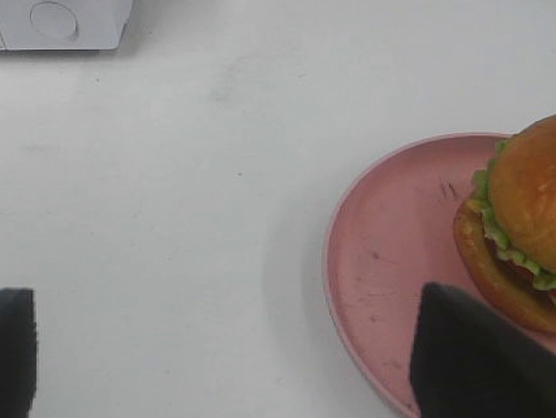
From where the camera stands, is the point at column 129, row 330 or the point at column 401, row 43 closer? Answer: The point at column 129, row 330
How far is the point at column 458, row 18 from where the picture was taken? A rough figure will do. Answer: 555 mm
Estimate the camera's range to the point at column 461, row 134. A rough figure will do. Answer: 436 mm
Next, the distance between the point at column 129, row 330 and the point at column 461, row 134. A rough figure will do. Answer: 245 mm
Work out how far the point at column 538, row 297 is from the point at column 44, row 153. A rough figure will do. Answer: 335 mm
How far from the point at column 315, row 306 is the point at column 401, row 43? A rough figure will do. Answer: 252 mm
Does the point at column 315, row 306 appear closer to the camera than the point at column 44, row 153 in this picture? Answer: Yes
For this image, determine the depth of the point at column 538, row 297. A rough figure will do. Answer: 364 mm
